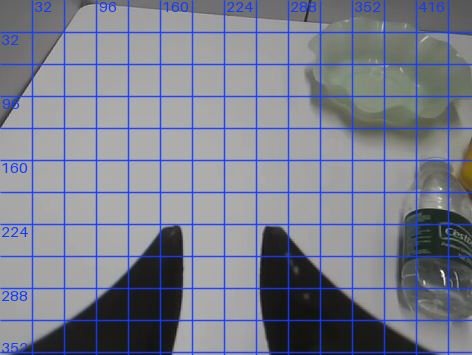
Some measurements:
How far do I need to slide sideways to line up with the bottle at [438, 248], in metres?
right by 0.179
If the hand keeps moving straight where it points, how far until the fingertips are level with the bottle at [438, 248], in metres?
0.175
